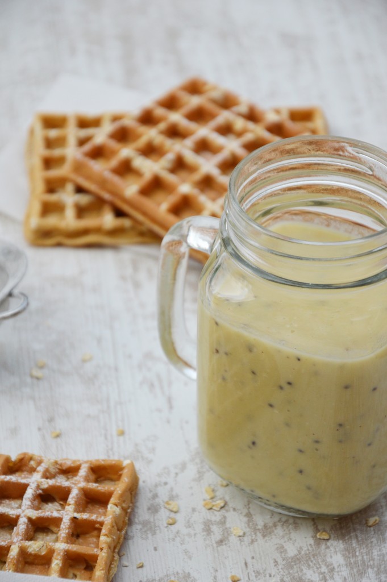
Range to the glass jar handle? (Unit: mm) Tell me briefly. The z-distance from the camera to the glass jar handle is 457 mm.
